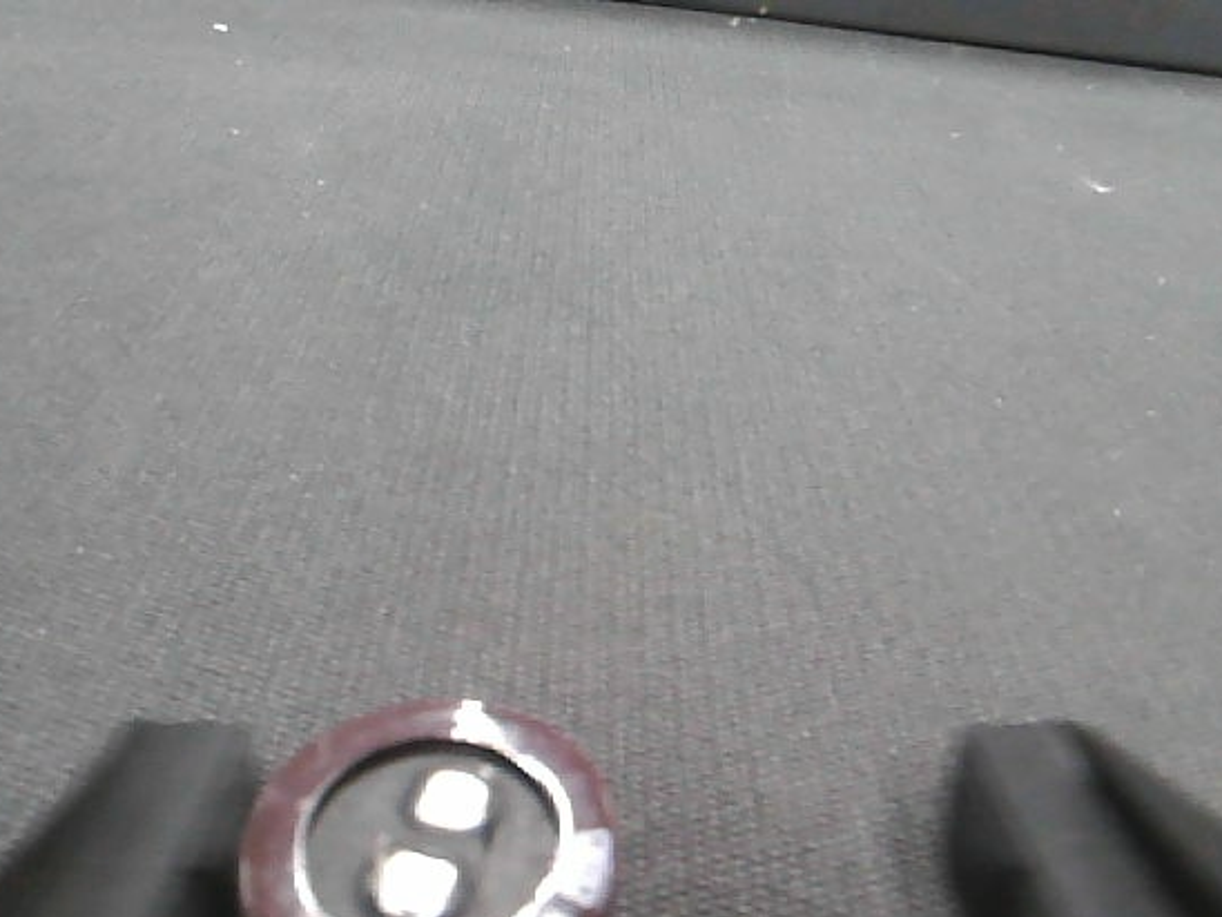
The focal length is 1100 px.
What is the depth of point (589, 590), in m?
0.167
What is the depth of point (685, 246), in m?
0.274
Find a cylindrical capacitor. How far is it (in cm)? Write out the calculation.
Pixel: (427, 848)
Opposite edges: (241, 885), (609, 885)
Size in the image = 609 - 241 = 368 px
Real size ≈ 2.7 cm
Distance = focal length * real size / size in the image = 1100 * 2.7 / 368 = 8.1 cm
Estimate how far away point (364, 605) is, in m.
0.157
